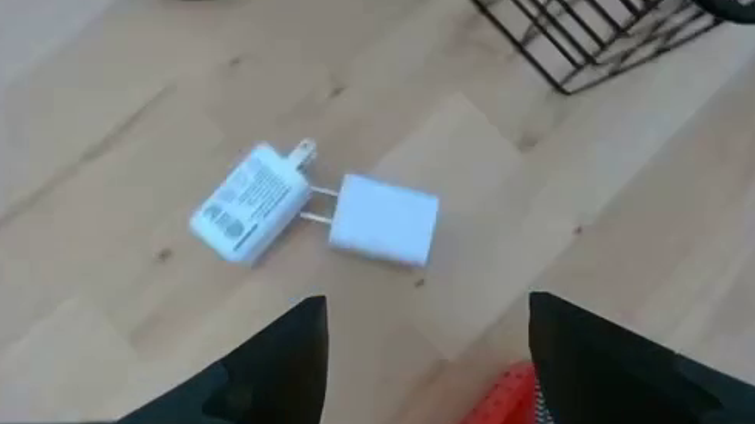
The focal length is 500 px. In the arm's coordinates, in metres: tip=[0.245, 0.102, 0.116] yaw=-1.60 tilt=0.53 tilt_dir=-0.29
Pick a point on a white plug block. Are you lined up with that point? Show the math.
White plug block: pixel (382, 225)
Going straight down, the gripper lands at: (360, 308)
Offset right in the picture ~ 0.007 m
Offset up in the picture ~ 0.035 m
Picture right, in the arm's axes = (cos(yaw), sin(yaw)) = (cos(-1.60), sin(-1.60)) = (-0.029, -1.000)
Picture up, in the arm's axes = (-sin(yaw), cos(yaw)) = (1.000, -0.029)
Move = offset right * picture right + offset up * picture up = 0.007 * (-0.029, -1.000) + 0.035 * (1.000, -0.029) = (0.035, -0.008) m
New position = tip + move = (0.245, 0.102) + (0.035, -0.008) = (0.280, 0.094) m
Length of the move = sqrt(0.035**2 + (-0.008)**2) = 0.036 m
Lined up (within 0.02 m)? 0.036 >= 0.02, so no
